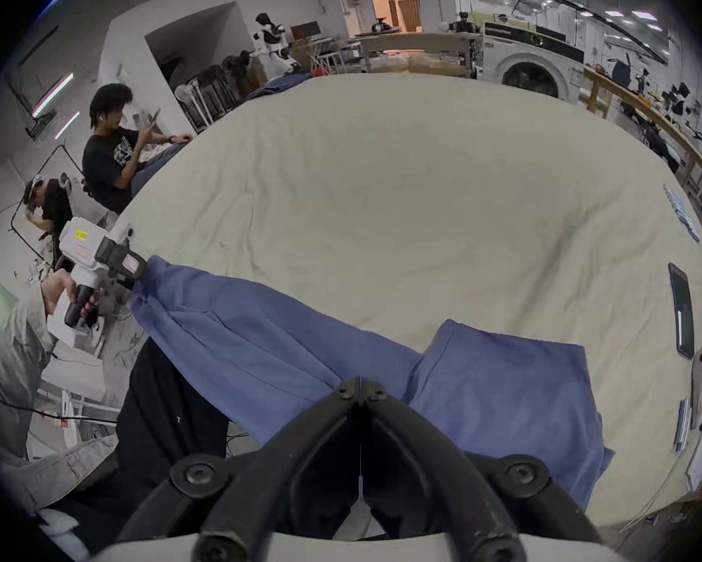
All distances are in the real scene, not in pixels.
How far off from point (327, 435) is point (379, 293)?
18.5 cm

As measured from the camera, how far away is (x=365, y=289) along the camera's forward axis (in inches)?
9.83

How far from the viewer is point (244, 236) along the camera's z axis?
333 mm

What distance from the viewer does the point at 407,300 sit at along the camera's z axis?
23.3 centimetres

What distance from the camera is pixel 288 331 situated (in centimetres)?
23.0

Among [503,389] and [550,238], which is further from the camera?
[550,238]

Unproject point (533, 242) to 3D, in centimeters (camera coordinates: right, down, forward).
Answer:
(22.5, -4.7, 22.6)

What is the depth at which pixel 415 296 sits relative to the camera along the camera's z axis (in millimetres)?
233

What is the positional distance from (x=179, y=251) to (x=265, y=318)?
27.4 cm

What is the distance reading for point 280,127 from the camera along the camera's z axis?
53.2 cm

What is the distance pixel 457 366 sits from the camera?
0.608ft

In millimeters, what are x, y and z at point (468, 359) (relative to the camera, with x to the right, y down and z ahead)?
(107, 72, 186)

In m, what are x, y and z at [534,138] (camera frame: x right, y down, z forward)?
(0.393, -0.307, 0.328)

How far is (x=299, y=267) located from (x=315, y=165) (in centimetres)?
22.2

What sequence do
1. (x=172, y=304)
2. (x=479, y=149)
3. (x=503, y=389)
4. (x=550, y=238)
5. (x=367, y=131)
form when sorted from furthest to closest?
(x=367, y=131) > (x=479, y=149) > (x=172, y=304) > (x=550, y=238) > (x=503, y=389)

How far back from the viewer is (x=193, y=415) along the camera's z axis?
0.301m

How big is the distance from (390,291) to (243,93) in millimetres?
5490

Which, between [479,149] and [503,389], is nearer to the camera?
[503,389]

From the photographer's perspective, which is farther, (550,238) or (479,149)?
(479,149)

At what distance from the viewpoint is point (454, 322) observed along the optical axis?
209mm

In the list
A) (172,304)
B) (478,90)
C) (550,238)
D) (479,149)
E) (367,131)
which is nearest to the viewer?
(550,238)

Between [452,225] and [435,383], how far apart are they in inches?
7.38

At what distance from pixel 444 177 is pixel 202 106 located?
487.1 centimetres
